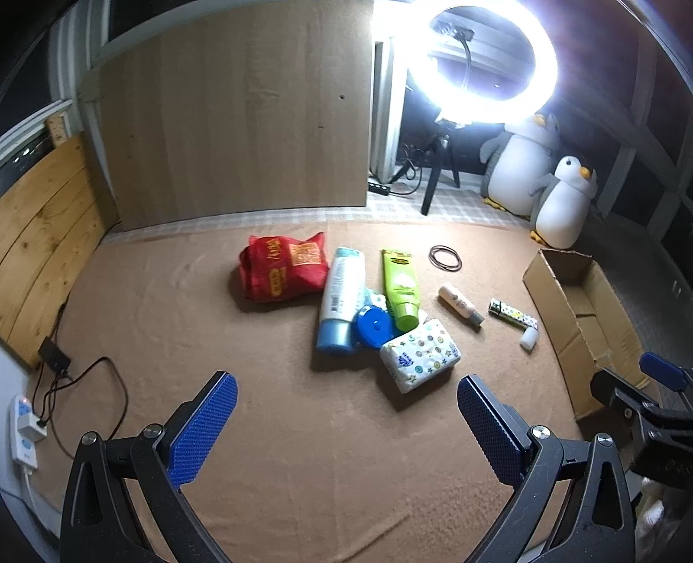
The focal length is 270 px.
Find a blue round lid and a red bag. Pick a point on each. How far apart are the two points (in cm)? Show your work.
Blue round lid: at (374, 323), depth ≈ 28.6 cm
Red bag: at (280, 268), depth ≈ 31.8 cm
Gap across the image ≈ 12.7 cm
Depth gap = 31.8 − 28.6 = 3.2 cm
Straight-line distance = √(gap across the image² + depth gap²) = √(12.7² + 3.2²) = 13.1 cm
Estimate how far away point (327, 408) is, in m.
0.251
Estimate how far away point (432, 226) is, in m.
0.458
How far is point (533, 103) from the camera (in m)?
0.270
